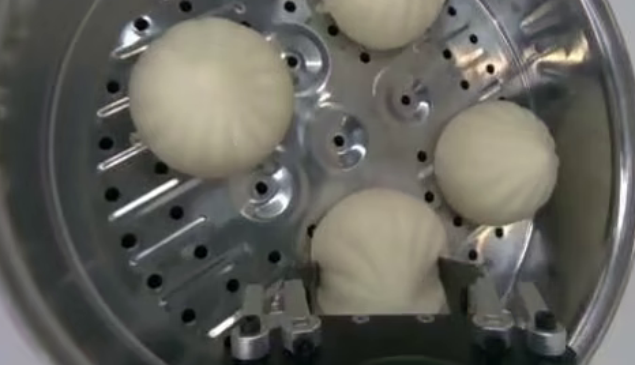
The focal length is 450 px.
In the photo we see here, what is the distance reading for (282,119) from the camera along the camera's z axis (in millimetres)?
220

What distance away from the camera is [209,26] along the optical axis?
21.0 cm

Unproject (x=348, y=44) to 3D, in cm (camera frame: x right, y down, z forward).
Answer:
(1.9, -8.2, 26.2)

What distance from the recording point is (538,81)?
0.881ft

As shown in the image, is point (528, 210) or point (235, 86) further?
point (528, 210)

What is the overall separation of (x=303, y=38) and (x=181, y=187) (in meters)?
0.106

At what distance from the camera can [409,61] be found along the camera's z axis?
27.0cm

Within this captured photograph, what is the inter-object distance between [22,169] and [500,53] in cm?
26.3

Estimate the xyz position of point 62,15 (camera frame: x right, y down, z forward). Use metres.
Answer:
(-0.111, -0.073, 0.205)

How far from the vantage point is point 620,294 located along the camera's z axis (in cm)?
20.7

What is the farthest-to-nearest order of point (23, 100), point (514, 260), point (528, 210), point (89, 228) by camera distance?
point (514, 260), point (528, 210), point (89, 228), point (23, 100)

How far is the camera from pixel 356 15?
9.63 inches

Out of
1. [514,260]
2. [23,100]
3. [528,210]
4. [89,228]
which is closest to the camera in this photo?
[23,100]

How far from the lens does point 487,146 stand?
9.23 inches

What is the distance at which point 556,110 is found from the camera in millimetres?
259

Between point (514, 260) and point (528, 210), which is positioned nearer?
point (528, 210)

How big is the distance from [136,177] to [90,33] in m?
0.073

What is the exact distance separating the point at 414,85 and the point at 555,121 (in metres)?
0.089

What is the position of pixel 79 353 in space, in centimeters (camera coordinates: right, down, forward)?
(-7.8, 5.7, 15.8)

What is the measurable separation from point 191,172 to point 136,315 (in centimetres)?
6.9

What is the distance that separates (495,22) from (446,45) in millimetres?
38

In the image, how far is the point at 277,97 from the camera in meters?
0.214

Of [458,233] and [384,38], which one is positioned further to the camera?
[458,233]
